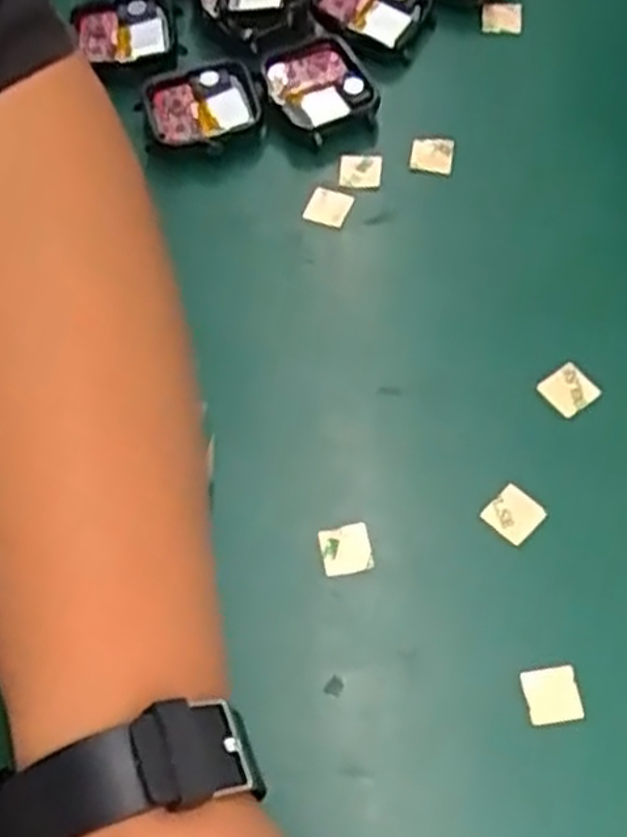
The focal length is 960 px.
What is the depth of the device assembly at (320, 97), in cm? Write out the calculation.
Opposite edges: (270, 108), (364, 71)
Real size ≈ 3.9 cm
Size in the image = √((364 − 270)² + (108 − 71)²) = 101 px
Distance from the camera = focal length × real size ÷ size in the image = 960 × 3.9 ÷ 101 = 37.1 cm
